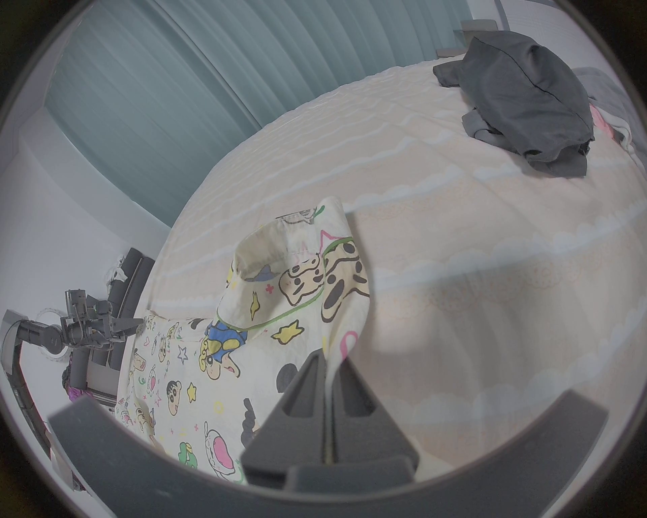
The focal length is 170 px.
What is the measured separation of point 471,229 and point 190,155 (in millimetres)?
1778

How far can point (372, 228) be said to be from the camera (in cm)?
13.3

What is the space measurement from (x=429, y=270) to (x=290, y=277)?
9.6 centimetres

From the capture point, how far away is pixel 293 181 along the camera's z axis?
0.789ft

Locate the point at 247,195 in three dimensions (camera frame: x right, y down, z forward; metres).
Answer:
(-0.145, -0.120, 0.305)

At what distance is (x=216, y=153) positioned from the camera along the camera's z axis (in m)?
1.127

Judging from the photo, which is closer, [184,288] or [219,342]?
[219,342]

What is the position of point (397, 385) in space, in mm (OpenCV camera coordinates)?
(39, 66, 74)

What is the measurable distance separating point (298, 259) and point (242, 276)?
0.044 metres

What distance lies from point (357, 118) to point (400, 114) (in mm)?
92

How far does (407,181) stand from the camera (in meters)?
0.139

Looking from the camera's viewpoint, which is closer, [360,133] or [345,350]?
[345,350]

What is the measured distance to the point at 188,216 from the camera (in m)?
0.539

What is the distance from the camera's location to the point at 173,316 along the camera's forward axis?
22.6 centimetres

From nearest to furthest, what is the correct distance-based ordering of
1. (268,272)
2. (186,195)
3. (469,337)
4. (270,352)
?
(469,337)
(270,352)
(268,272)
(186,195)

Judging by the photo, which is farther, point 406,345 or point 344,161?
point 344,161

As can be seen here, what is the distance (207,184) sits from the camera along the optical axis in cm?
67.4

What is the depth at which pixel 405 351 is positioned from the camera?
82 mm

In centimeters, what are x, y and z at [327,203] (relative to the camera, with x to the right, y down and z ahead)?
(0.3, -3.9, 12.0)

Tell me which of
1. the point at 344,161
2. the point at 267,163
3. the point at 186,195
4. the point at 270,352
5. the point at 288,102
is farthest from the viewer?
the point at 186,195

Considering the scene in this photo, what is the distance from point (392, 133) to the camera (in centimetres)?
19.4

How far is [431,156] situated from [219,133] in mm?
1467

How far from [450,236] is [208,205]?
546 millimetres
